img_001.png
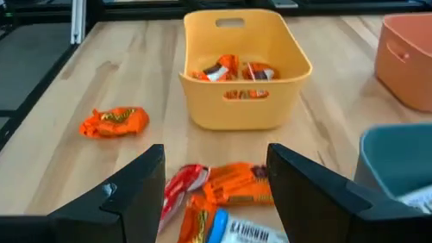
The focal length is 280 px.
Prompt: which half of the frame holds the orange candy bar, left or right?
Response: left

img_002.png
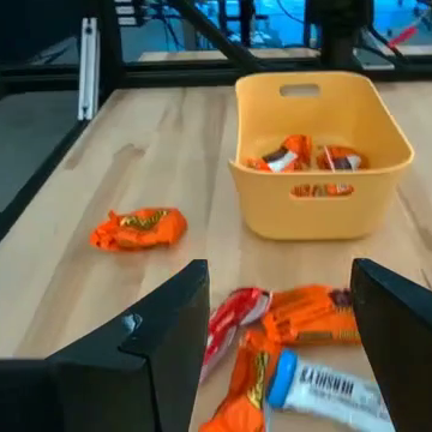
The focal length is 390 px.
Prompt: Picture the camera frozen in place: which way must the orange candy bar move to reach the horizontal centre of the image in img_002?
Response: right

